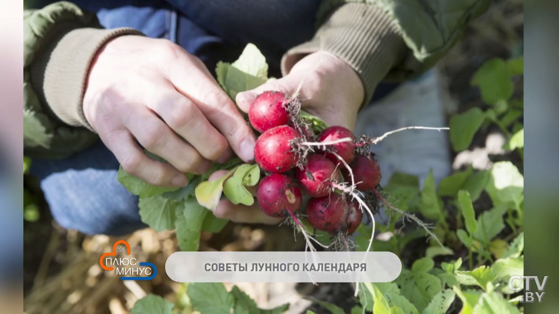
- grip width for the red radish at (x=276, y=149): 38 millimetres
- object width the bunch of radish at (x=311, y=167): 128 millimetres
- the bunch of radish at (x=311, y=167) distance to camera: 539 millimetres
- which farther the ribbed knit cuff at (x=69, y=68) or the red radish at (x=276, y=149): the ribbed knit cuff
